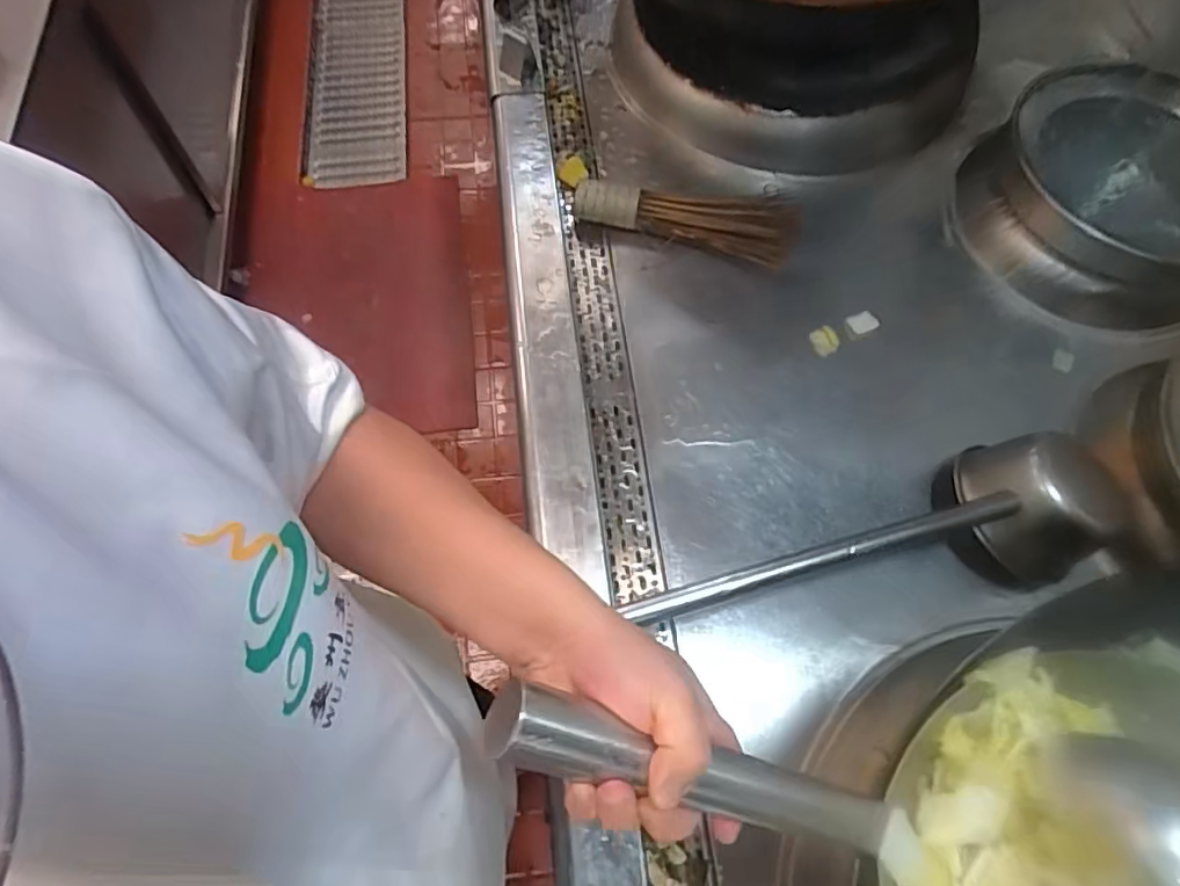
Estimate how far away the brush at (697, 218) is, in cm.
87.2
